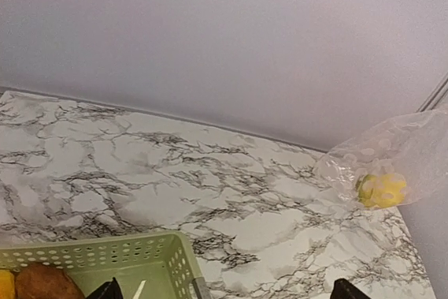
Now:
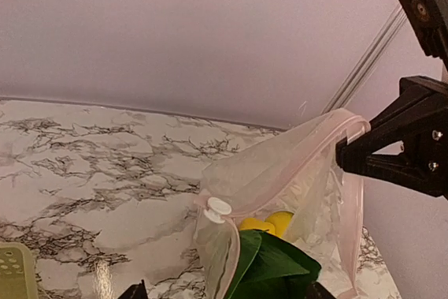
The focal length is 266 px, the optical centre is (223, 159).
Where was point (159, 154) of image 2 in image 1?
[270, 174]
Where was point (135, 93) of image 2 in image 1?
[245, 119]
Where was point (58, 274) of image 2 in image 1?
[206, 270]
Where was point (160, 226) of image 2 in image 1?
[278, 234]
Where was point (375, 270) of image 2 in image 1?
[421, 283]
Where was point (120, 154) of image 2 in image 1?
[241, 172]
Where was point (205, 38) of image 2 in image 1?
[311, 80]
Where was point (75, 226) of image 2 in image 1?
[216, 231]
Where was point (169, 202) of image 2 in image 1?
[282, 215]
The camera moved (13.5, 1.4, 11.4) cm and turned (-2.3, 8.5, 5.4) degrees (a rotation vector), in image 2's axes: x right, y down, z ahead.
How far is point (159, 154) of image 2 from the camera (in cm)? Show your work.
Match in image 1: (270, 174)
Lens distortion: small
Corrected for the turn = (270, 174) rotated by (2.3, -8.5, -5.4) degrees = (231, 161)
Shift in x = 231 - 159 = 72 px
Pixels from centre = 231 - 223 = 8 px
Depth = (focal length × move right - pixels from centre × move ahead) / shift = (266 × 13.5 - 8 × 11.4) / 72 = (3591 - 91.2) / 72 = 3499.8 / 72 = 48.6 cm
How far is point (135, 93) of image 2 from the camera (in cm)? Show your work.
Match in image 1: (245, 119)
Lens distortion: too large to triangulate
Depth ≈ 53.3 cm
